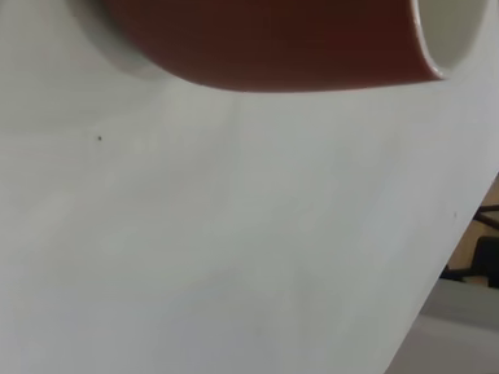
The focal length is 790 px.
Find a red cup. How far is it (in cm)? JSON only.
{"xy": [245, 12], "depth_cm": 18.3}
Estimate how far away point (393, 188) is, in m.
0.46
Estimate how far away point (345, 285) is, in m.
0.42
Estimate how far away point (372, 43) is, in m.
0.18
